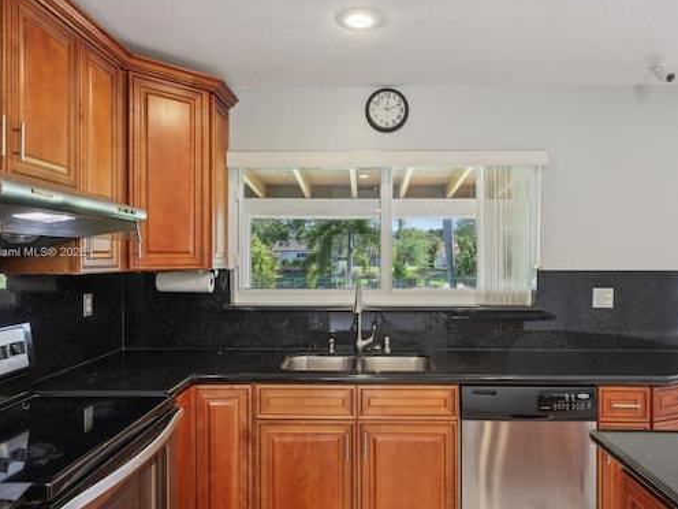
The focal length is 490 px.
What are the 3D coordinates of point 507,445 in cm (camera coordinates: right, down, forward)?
(74, 83, 212)

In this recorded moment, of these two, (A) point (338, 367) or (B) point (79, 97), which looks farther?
(A) point (338, 367)

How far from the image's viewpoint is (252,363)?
94.2 inches

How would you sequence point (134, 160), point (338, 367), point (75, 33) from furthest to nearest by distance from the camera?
point (338, 367), point (134, 160), point (75, 33)

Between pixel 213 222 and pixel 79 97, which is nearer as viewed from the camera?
pixel 79 97

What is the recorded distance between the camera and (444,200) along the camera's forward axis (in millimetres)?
2796

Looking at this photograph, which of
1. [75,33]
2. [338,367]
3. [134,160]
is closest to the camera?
[75,33]

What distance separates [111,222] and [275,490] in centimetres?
135

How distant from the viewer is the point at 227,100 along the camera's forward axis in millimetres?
2639

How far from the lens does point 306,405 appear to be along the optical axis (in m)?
2.19

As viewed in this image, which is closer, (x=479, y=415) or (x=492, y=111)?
(x=479, y=415)

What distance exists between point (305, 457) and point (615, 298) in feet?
6.15

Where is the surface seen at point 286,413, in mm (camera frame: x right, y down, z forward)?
(-233, 709, 2187)

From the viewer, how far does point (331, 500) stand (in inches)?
85.6

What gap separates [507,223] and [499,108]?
0.65 metres

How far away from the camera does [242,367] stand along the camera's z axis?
7.55 ft

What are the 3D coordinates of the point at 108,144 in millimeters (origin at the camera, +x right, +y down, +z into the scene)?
(-967, -462, 2077)

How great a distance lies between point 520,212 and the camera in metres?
2.65

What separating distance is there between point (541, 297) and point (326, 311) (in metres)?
1.21

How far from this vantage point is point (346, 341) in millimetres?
2763

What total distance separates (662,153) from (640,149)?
0.40ft

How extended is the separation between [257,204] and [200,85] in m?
0.73

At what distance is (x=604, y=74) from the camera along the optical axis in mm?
2492
